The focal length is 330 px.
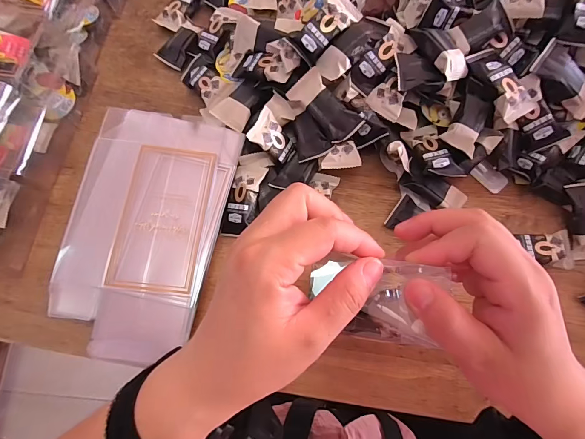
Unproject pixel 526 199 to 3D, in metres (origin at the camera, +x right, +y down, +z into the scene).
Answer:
(0.254, -0.022, 0.349)

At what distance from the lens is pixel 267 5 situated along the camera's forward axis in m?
0.415

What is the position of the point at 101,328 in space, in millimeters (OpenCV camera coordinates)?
(-166, 95, 306)

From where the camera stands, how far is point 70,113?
0.407 m

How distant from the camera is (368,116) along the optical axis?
1.072 feet

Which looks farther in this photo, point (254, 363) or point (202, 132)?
point (202, 132)

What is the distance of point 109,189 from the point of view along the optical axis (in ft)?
1.097

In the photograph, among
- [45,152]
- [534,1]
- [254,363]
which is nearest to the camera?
[254,363]

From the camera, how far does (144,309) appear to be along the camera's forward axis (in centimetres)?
31.0

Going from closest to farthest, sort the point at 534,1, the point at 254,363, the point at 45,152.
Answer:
the point at 254,363
the point at 534,1
the point at 45,152

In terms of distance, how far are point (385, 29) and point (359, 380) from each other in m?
0.332

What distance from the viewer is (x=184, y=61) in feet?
1.363

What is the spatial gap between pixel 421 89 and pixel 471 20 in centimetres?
7.7

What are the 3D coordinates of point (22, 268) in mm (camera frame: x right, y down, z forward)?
(-274, 50, 359)

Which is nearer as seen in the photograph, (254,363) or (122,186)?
(254,363)

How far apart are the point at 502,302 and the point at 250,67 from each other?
0.326 metres

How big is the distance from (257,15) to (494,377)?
0.451 metres

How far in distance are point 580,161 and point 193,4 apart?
488 millimetres

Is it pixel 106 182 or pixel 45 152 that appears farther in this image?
pixel 45 152

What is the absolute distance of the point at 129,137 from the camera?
353 millimetres

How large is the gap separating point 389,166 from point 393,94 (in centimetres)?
7.7

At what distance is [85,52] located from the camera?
0.427 meters

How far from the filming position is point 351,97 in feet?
1.069
